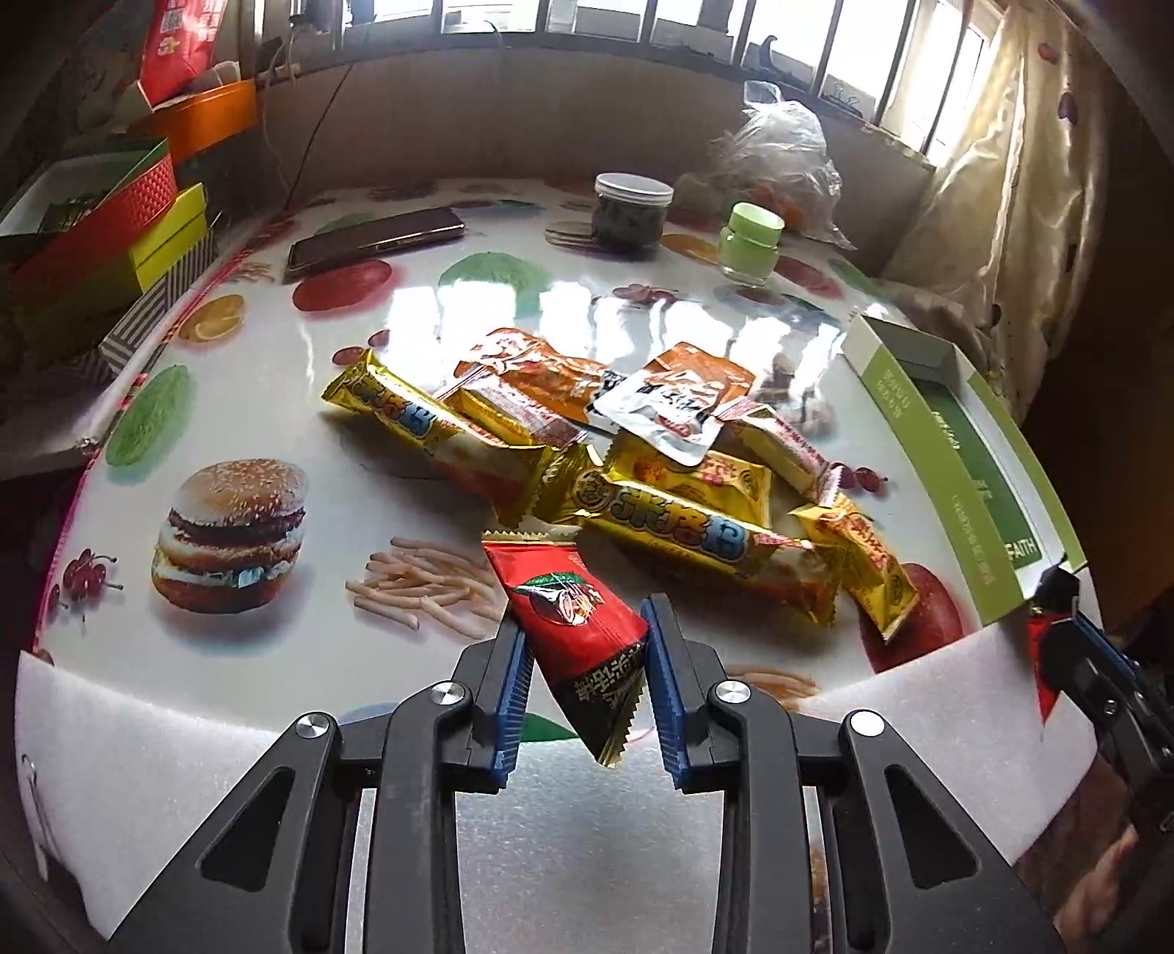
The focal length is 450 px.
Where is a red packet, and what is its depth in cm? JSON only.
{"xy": [585, 637], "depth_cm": 9.8}
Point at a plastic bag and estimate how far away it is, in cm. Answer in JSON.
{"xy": [776, 164], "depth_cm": 40.6}
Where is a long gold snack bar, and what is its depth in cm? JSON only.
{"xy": [503, 472], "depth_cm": 17.8}
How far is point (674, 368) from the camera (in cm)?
24.0
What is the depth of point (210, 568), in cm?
15.1
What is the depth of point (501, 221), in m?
0.380
